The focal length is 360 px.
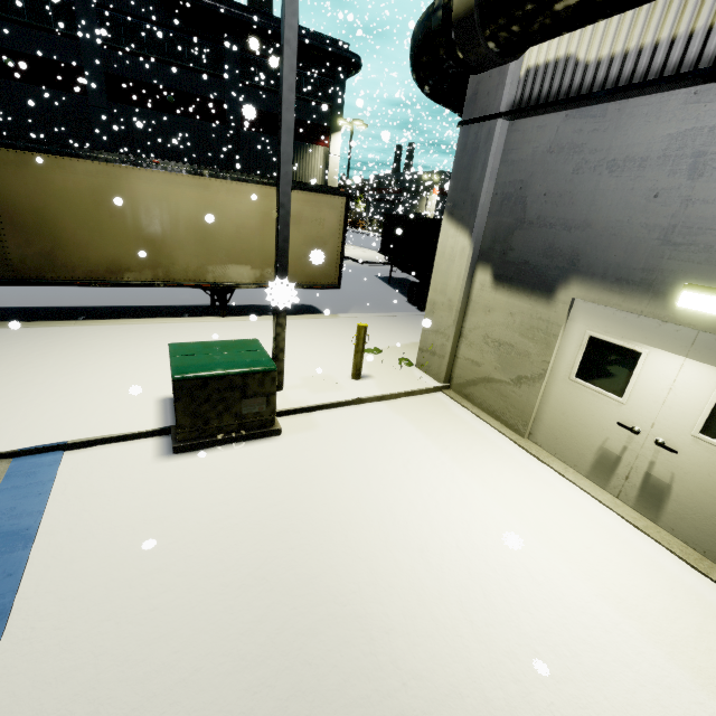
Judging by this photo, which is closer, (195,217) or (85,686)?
(85,686)

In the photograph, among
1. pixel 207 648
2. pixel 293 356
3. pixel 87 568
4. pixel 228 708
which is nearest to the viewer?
pixel 228 708

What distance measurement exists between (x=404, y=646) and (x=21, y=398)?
627 cm

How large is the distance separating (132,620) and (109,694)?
1.62 ft

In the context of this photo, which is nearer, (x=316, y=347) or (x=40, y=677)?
(x=40, y=677)

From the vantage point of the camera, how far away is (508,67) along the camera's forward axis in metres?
5.65

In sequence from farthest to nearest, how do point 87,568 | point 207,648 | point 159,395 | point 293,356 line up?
point 293,356, point 159,395, point 87,568, point 207,648

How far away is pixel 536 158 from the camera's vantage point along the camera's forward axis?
5586mm

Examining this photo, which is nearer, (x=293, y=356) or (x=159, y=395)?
(x=159, y=395)

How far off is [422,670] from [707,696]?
92.4 inches

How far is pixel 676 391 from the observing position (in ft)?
14.2

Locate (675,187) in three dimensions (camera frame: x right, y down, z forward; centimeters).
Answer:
(366, -197, 413)

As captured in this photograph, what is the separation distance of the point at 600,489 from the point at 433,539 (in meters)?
2.88

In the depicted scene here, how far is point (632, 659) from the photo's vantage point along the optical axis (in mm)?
3107

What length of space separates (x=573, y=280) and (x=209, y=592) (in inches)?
232

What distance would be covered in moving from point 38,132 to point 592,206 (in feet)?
98.9

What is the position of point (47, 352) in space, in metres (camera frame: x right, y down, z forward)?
(-6.02, -0.10, 6.94)

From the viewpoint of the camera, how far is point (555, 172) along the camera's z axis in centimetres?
534

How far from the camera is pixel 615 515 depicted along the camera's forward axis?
4.75 metres

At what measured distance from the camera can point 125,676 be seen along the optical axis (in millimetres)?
2613

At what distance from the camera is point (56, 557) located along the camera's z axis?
3373 millimetres

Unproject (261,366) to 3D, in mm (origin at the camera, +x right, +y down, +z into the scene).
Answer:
(-1393, 121, 5152)

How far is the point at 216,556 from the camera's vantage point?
11.7 feet
